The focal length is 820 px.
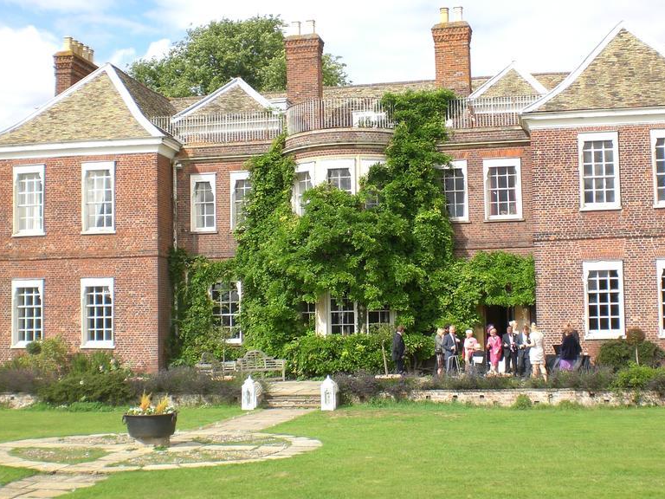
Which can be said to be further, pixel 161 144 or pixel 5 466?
pixel 161 144

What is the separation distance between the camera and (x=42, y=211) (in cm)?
2523

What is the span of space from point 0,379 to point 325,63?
31483 mm

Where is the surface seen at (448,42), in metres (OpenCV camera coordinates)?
(3.73, -6.69, 26.37)

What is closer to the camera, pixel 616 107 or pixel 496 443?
pixel 496 443

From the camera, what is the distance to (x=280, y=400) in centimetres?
1922

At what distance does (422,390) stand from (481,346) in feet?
18.4

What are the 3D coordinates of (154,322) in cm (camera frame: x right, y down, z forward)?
(-520, 214, 2411)

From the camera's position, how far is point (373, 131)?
2374 cm

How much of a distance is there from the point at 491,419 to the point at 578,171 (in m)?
8.88

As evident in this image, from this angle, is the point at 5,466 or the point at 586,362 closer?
the point at 5,466

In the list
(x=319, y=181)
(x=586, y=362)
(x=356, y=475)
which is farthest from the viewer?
(x=319, y=181)

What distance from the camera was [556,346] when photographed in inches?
840

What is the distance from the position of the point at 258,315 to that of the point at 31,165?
8492mm

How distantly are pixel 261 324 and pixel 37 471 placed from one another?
12.7 metres

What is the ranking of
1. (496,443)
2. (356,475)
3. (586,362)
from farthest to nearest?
(586,362)
(496,443)
(356,475)

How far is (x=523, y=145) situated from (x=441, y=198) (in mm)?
3024

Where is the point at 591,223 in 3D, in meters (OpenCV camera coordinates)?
(6.97, -0.71, 21.87)

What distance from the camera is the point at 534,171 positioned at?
22.1 meters

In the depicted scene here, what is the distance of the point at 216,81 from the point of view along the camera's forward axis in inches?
1782

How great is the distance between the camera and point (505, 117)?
80.3 ft

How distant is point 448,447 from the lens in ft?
40.9

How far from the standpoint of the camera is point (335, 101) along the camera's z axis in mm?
24551
